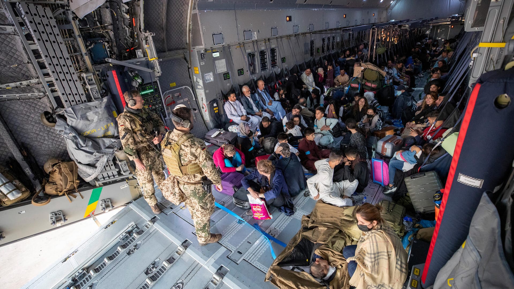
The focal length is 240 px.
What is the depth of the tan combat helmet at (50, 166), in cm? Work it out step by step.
Edge pixels: (59, 159), (46, 173)
Physical span: about 31.6 cm
Span in pixels = sqrt((59 - 46)^2 + (173 - 159)^2) = 19 px
Depth = focal length * physical span / span in pixels = 240 * 31.6 / 19 = 399.2 cm
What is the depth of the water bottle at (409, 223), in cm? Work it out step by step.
Edge pixels: (407, 215), (407, 231)
Physical span: about 22.9 cm
Span in pixels = 231 - 215 = 16 px
Depth = focal length * physical span / span in pixels = 240 * 22.9 / 16 = 343.5 cm
